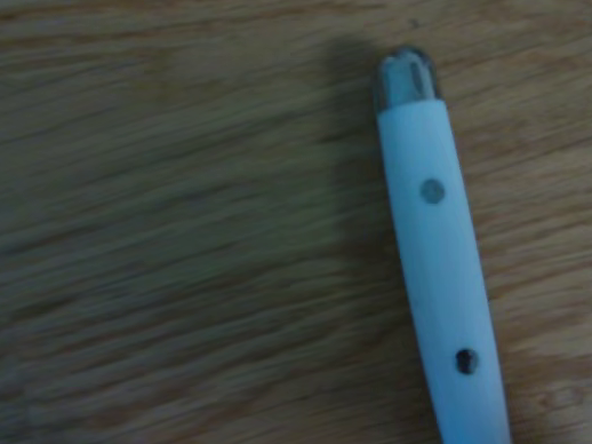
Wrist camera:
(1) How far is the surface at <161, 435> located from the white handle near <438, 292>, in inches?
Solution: 2.6 inches.
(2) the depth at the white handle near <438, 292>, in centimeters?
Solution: 13.8 centimeters.
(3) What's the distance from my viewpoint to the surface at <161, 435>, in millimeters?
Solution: 146 millimeters.
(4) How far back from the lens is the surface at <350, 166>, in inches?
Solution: 6.1 inches.
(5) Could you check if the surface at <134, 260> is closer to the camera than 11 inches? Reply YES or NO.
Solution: YES.
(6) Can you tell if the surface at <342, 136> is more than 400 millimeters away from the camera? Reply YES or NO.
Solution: NO.
